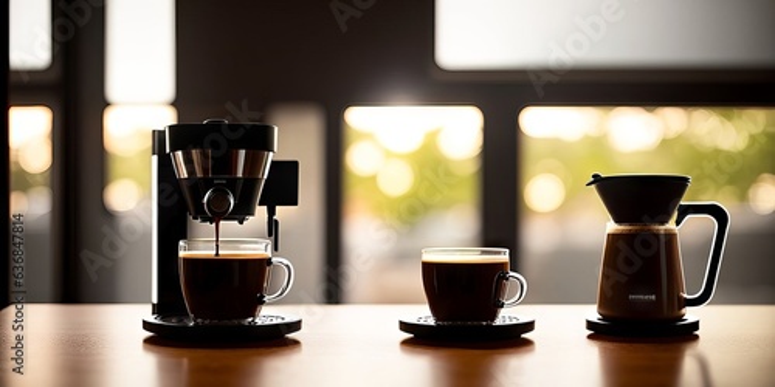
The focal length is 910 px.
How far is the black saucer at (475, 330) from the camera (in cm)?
106.9
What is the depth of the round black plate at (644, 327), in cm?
112.2
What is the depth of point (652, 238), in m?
1.119
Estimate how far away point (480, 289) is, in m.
1.092
